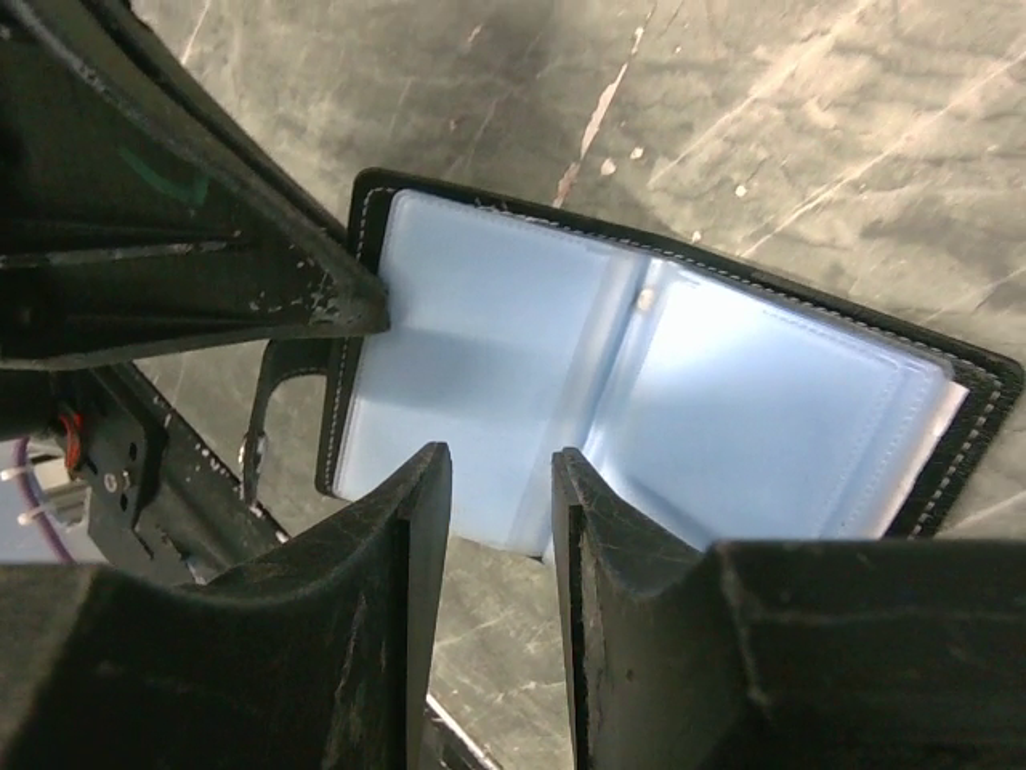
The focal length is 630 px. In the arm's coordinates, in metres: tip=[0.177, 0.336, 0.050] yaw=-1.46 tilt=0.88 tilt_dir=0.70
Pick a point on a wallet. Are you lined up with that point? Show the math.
Wallet: pixel (743, 401)
Spot straight below the gripper: (574, 425)
Offset right in the picture ≈ 0.044 m
Offset up in the picture ≈ 0.011 m
Picture right, in the arm's axes = (cos(yaw), sin(yaw)) = (cos(-1.46), sin(-1.46)) = (0.111, -0.994)
Picture up, in the arm's axes = (-sin(yaw), cos(yaw)) = (0.994, 0.111)
Move = offset right × picture right + offset up × picture up = 0.044 × (0.111, -0.994) + 0.011 × (0.994, 0.111) = (0.016, -0.043) m
Goal = tip + move = (0.177, 0.336) + (0.016, -0.043) = (0.193, 0.293) m
Distance to move = √(0.016² + (-0.043)²) = 0.046 m
Lined up (within 0.02 m)? 0.046 ≥ 0.02, so no
